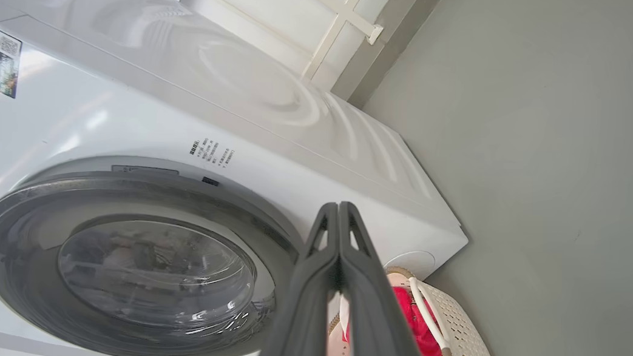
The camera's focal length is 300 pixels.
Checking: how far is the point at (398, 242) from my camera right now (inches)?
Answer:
approx. 19.4in
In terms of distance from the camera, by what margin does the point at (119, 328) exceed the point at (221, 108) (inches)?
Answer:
approx. 7.0in
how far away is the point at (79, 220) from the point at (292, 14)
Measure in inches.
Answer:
approx. 39.0in
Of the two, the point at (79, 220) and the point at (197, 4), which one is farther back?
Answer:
the point at (197, 4)
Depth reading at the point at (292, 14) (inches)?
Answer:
approx. 42.7in
